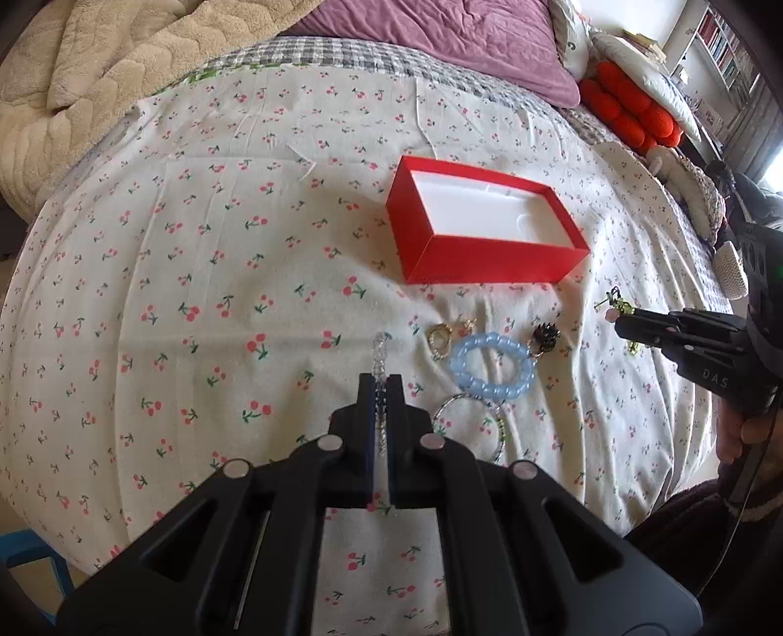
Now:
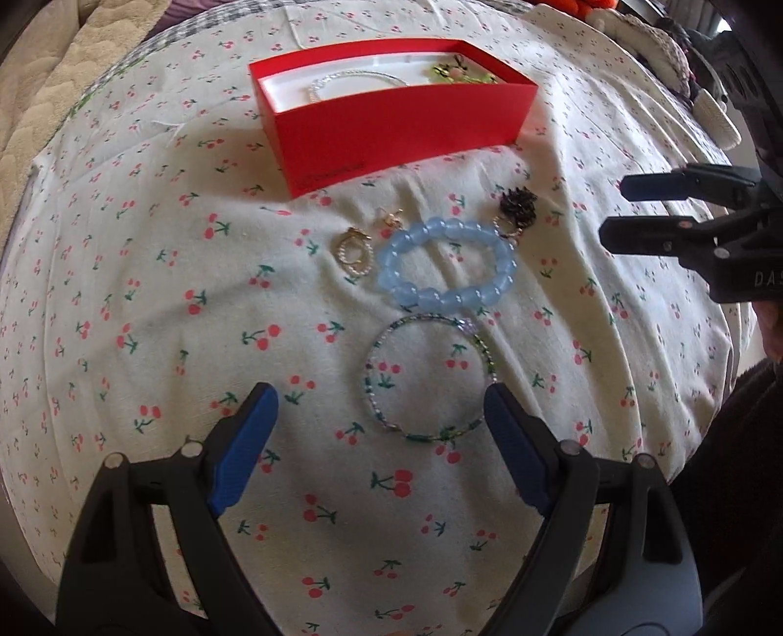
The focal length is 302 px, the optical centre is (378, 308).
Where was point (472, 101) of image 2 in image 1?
[544, 256]
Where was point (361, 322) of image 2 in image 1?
[435, 389]
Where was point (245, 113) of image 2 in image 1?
[373, 183]
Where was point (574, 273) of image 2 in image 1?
[566, 391]
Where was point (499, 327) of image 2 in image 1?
[513, 414]
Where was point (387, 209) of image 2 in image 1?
[466, 316]
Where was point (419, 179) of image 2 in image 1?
[492, 301]
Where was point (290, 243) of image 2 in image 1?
[405, 323]
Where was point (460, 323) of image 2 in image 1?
[491, 406]
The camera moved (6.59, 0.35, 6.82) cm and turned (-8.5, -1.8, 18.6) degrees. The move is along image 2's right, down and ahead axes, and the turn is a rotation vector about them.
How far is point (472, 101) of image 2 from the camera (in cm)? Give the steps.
Same point in image 1: (544, 256)
Lens distortion: too large to triangulate
Estimated depth ≈ 14.4 cm
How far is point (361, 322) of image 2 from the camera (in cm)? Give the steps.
Same point in image 1: (435, 389)
Lens distortion: small
With the camera's turn undone = (435, 389) rotated by (8.5, 1.8, -18.6) degrees = (459, 320)
Disparity in x = 459 − 361 = 98 px
Pixels from centre = 459 − 378 = 81 px
Depth = (focal length × move right − pixels from centre × move ahead) / disparity = (302 × 6.59 − 81 × 6.82) / 98 = (1990.18 − 552.42) / 98 = 1437.76 / 98 = 14.7 cm
